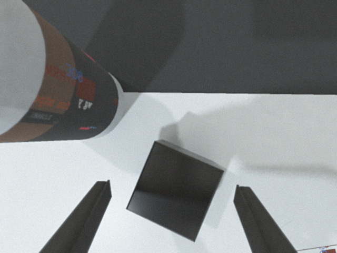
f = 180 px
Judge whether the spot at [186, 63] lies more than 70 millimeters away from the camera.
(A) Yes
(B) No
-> A
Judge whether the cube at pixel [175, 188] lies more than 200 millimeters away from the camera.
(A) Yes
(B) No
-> B
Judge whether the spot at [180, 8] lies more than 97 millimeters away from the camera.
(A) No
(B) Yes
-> B
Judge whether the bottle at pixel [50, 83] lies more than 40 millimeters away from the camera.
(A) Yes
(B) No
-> A
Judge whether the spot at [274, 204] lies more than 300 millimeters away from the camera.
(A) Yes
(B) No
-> B
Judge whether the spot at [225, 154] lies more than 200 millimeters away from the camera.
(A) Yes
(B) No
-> B
